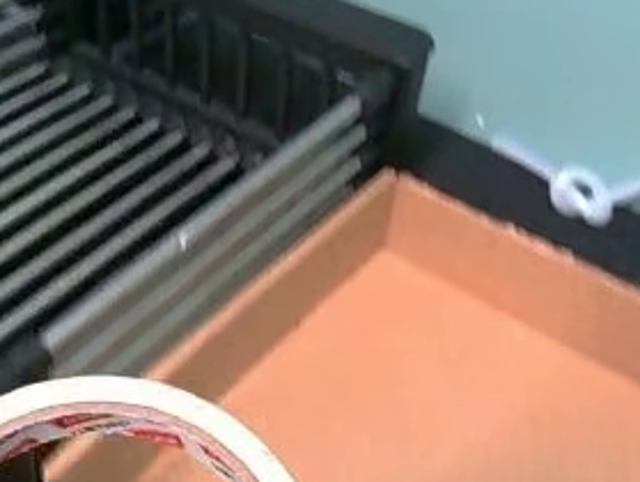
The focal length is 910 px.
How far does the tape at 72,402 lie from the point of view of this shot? Roughly 18.7 centimetres from the viewpoint.
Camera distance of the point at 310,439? Around 32.3 centimetres.
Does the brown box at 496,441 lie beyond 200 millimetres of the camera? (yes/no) yes
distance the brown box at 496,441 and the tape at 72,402 Looks like 18.9 centimetres.
